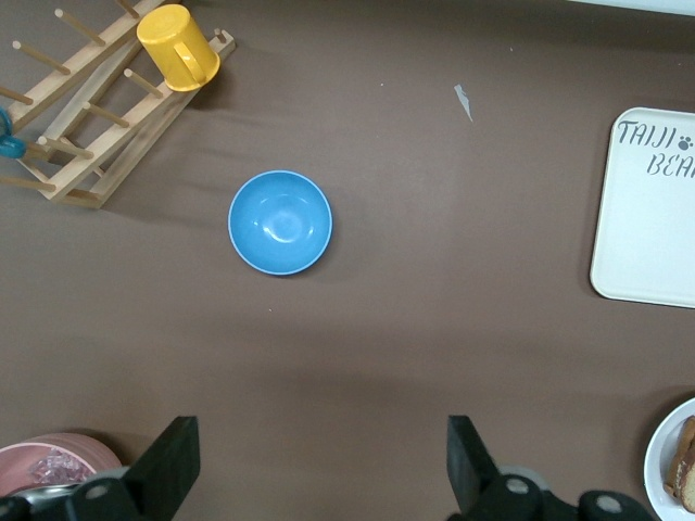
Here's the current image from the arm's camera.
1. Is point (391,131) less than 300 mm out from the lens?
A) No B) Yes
A
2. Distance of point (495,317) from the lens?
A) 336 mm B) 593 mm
B
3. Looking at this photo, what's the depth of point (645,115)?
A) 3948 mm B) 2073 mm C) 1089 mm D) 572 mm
D
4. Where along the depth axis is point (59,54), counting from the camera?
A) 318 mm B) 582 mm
B
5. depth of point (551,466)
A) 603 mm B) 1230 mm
A
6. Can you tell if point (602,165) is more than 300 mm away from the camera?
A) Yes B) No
A
